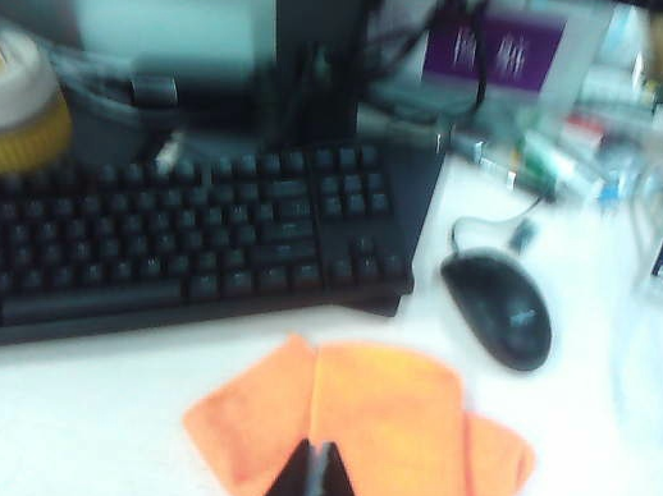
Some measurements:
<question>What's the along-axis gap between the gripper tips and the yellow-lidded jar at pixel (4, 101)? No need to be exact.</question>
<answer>333 mm</answer>
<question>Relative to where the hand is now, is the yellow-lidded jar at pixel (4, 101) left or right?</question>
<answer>Left</answer>
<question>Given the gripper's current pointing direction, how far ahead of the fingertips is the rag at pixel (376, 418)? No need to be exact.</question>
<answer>205 mm</answer>
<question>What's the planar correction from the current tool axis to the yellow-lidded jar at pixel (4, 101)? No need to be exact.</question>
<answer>Left: 255 mm, down: 49 mm</answer>
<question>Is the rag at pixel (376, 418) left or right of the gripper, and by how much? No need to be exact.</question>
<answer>Right: 9 mm</answer>
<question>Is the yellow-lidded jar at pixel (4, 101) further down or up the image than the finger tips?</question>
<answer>Up</answer>
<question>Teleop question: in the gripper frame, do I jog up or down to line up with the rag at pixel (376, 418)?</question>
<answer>Down</answer>
